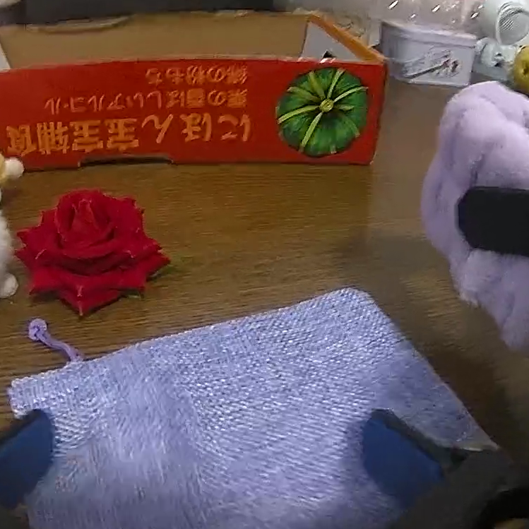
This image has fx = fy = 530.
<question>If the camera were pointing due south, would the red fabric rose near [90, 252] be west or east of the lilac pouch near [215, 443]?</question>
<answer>east</answer>
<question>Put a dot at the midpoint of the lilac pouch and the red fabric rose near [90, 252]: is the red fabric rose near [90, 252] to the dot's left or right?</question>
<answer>left</answer>
